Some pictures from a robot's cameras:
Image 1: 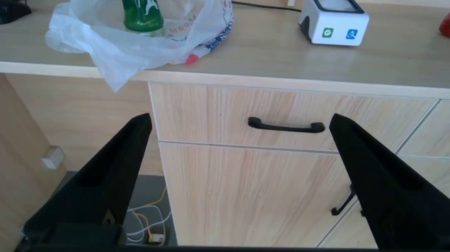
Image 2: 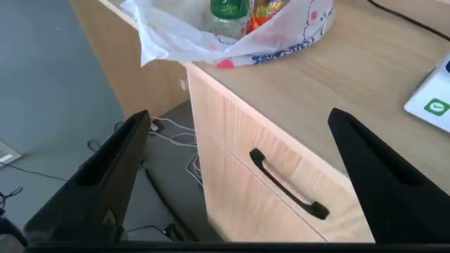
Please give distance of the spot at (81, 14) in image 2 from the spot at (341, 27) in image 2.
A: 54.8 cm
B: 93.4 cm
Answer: B: 93.4 cm
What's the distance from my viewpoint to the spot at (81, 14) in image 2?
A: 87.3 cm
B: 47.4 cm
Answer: A: 87.3 cm
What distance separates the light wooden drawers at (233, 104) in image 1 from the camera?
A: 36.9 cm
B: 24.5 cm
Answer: A: 36.9 cm
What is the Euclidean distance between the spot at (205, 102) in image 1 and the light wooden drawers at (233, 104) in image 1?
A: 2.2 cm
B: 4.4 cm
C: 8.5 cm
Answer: B: 4.4 cm
